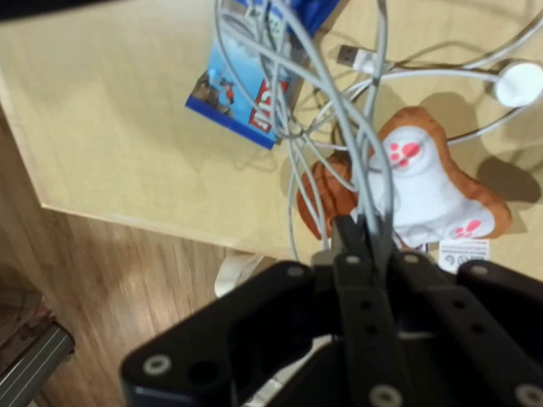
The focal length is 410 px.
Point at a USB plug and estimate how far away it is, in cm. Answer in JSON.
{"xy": [365, 60], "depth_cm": 27.5}
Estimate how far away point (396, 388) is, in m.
0.07
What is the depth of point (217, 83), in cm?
29.7
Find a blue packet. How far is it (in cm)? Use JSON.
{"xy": [248, 83], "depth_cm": 28.7}
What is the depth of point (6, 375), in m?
2.04
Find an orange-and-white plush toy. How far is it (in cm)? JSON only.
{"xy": [424, 181], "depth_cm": 25.3}
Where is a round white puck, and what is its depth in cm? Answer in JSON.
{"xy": [520, 83], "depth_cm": 25.7}
